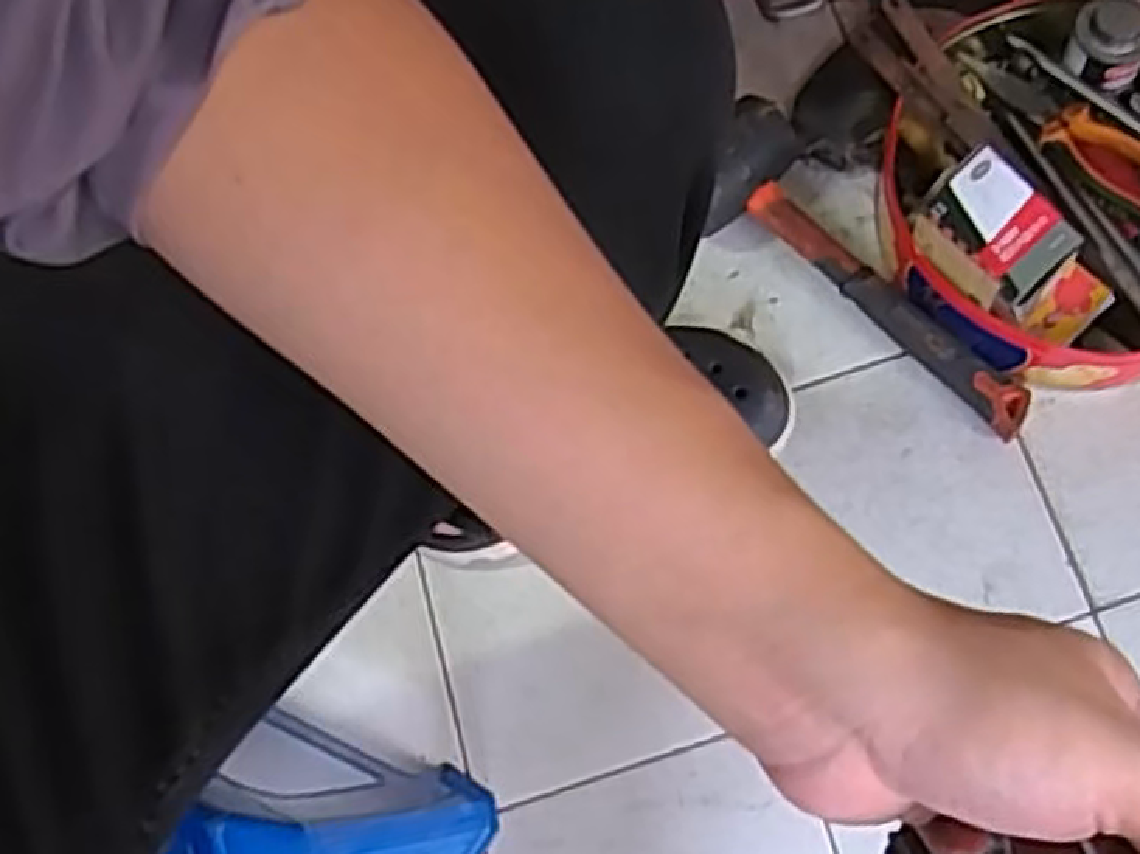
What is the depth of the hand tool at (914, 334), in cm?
77.6
